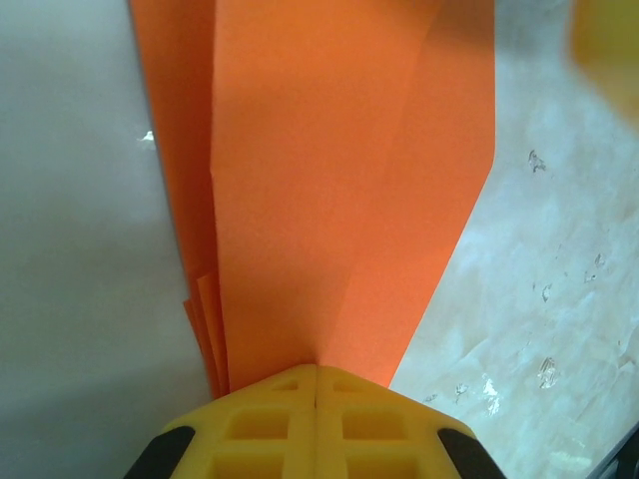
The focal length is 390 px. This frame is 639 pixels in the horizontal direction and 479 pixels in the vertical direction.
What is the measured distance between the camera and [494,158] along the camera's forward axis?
4.66 inches

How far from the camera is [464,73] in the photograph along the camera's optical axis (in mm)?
104

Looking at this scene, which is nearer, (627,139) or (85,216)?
(85,216)

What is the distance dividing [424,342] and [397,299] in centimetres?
2.1

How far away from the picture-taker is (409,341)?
114mm

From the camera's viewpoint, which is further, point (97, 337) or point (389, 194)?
point (389, 194)

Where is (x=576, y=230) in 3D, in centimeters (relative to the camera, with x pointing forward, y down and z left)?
(15.9, -0.5, -10.8)

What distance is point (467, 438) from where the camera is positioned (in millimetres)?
61

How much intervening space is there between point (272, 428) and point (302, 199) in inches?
1.77

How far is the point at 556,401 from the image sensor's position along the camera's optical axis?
0.185 metres

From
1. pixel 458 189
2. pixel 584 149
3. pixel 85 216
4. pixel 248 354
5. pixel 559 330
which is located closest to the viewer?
pixel 85 216

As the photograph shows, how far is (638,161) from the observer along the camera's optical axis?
17.9 centimetres

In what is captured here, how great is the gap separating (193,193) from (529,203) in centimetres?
11.6

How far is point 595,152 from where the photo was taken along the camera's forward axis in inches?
6.06

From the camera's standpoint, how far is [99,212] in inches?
2.49

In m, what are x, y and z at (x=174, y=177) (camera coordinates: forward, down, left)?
(0.067, -0.011, 0.024)

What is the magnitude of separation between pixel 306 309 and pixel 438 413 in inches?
1.37

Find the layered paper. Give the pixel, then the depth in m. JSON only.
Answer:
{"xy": [319, 180], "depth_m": 0.084}
